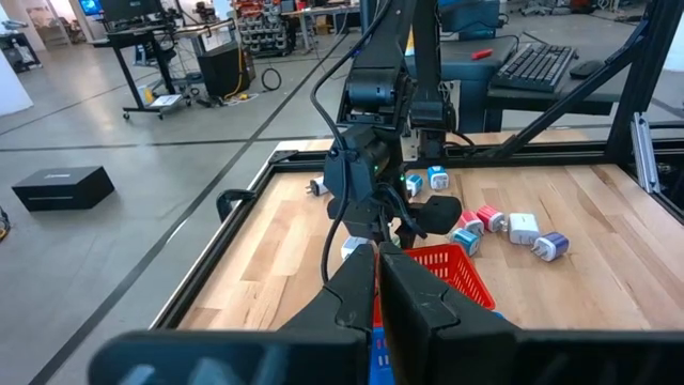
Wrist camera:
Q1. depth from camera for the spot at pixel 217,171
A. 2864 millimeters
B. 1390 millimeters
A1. A.

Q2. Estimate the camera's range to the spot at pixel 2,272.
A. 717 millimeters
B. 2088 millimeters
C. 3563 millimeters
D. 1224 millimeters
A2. B.

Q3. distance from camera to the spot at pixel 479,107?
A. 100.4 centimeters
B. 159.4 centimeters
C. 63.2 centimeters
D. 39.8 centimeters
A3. A.

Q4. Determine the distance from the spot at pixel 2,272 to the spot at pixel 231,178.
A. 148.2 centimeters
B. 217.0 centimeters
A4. A.

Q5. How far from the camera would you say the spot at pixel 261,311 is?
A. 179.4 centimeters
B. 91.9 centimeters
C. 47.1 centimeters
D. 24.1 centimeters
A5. C.

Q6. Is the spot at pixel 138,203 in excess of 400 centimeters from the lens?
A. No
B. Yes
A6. A.

